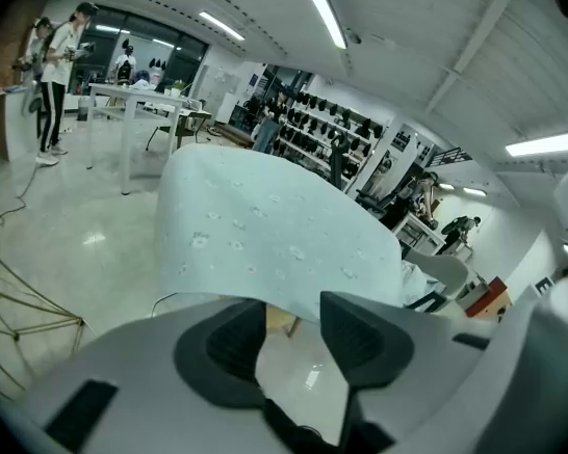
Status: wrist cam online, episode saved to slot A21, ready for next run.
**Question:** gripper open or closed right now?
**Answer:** Open

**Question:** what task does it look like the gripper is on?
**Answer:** Possibly handling or spreading the pale patterned cloth

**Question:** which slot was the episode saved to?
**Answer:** The episode was saved to slot A21.

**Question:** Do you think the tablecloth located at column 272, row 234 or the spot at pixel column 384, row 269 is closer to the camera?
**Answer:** tablecloth located at column 272, row 234

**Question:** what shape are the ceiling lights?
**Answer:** Long, thin strips

